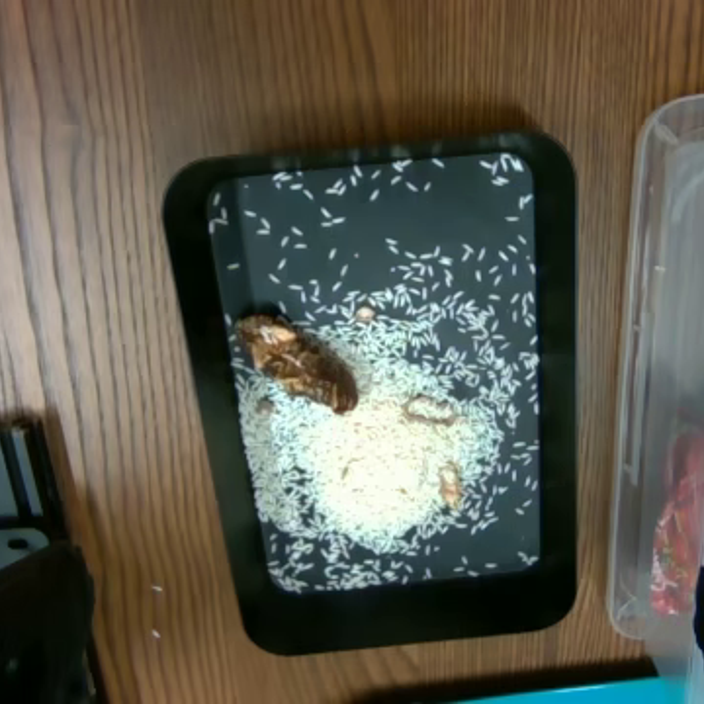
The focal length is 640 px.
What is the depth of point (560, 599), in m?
0.396
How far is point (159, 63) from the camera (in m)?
0.298
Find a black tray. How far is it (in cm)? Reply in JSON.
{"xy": [210, 392], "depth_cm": 34.4}
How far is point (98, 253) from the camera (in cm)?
32.3
